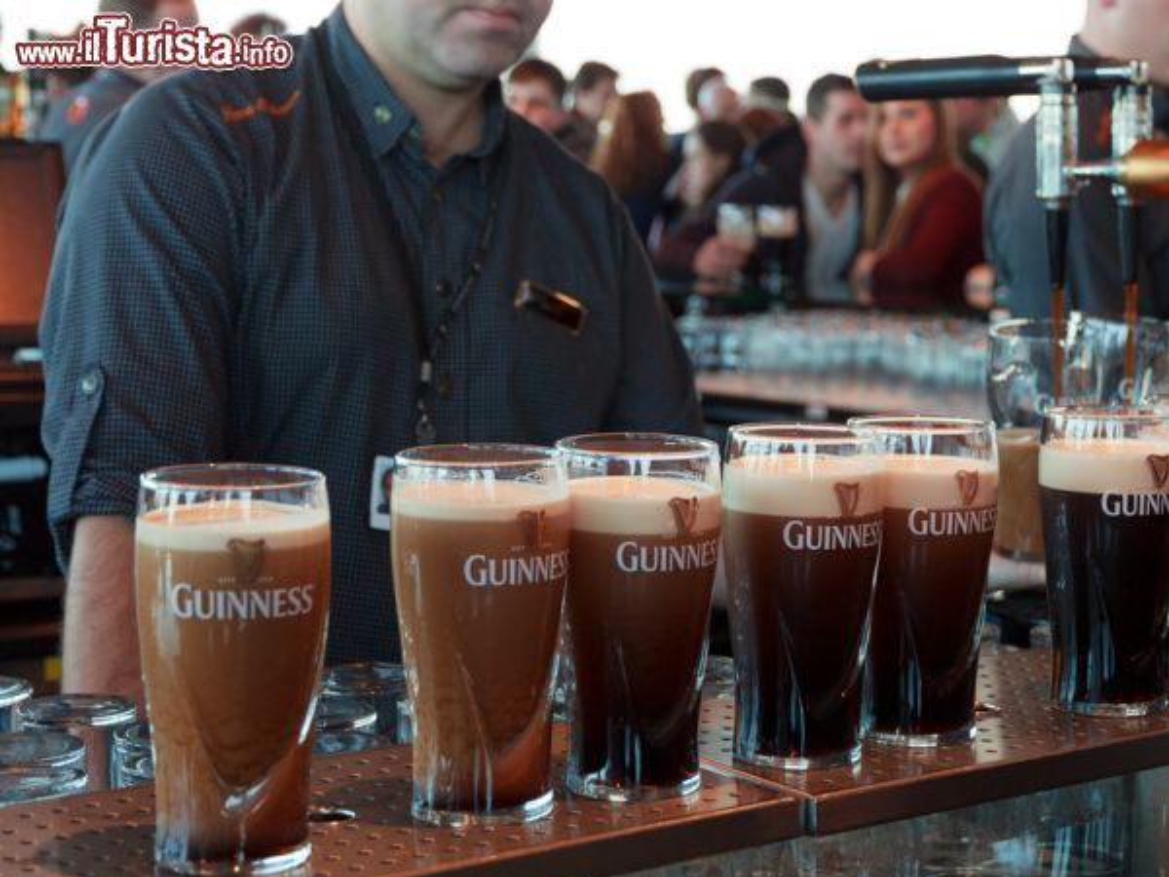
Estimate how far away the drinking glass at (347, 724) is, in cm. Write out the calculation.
Edges: (314, 738), (389, 738)
Physical span ≈ 4.9 cm
Span in the image = 389 - 314 = 75 px
Focal length ≈ 1910 px
Distance = focal length · physical span / span in the image = 1910 · 4.9 / 75 = 124.8 cm
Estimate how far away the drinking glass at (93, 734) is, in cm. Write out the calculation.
Edges: (19, 717), (137, 717)
Physical span ≈ 7.9 cm
Span in the image = 137 - 19 = 118 px
Distance = focal length · physical span / span in the image = 1910 · 7.9 / 118 = 127.9 cm
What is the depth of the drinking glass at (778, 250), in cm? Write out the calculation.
Edges: (776, 205), (781, 306)
Physical span ≈ 38.6 cm
Span in the image = √((781 - 776)² + (306 - 205)²) = 101 px
Distance = focal length · physical span / span in the image = 1910 · 38.6 / 101 = 730.0 cm
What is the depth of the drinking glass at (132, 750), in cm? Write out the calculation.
Edges: (132, 722), (132, 786)
Physical span ≈ 4.0 cm
Span in the image = 786 - 722 = 64 px
Distance = focal length · physical span / span in the image = 1910 · 4.0 / 64 = 119.4 cm
